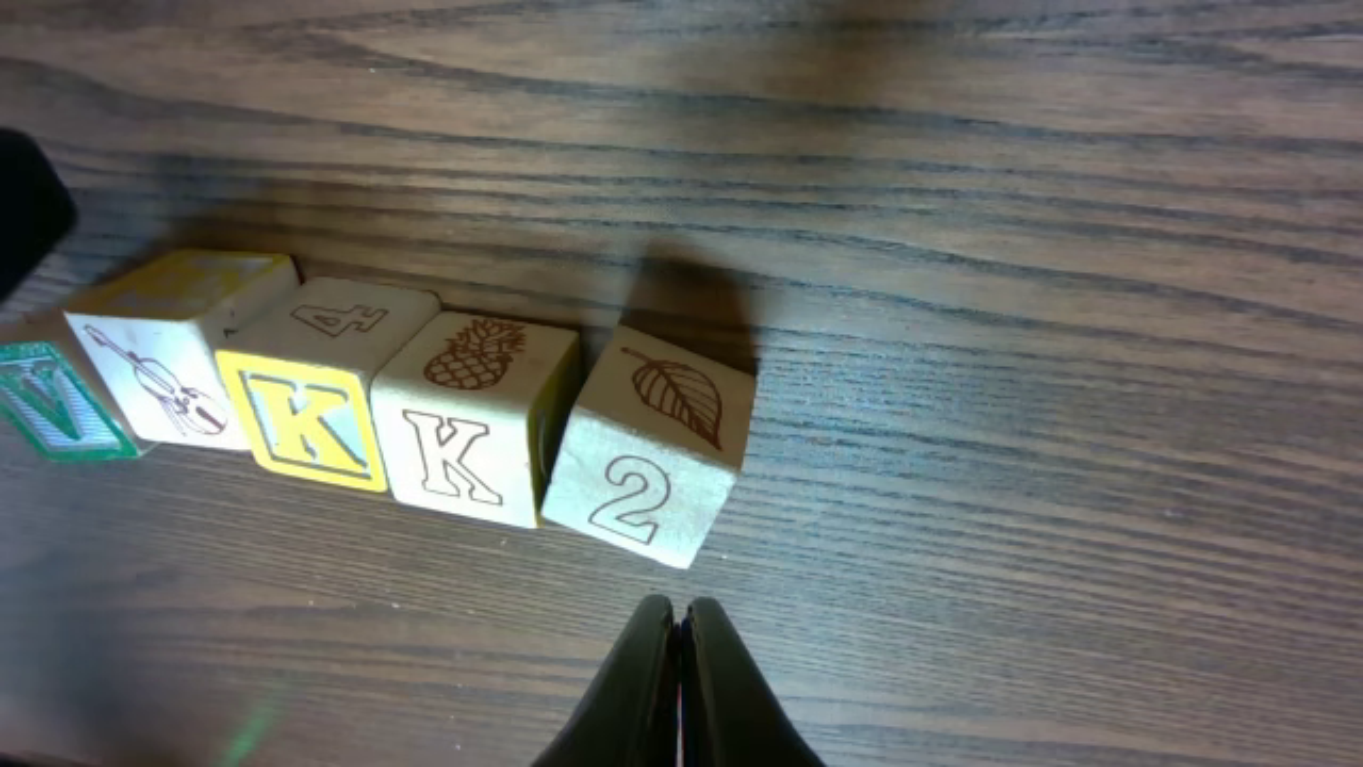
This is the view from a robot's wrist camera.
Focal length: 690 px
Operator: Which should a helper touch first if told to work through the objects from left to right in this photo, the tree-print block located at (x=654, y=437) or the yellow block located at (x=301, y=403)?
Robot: the yellow block
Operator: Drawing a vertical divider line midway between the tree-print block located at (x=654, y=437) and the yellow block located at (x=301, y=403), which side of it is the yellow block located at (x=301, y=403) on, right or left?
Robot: left
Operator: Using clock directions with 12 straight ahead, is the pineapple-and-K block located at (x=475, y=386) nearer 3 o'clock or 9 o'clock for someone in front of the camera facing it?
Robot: 3 o'clock
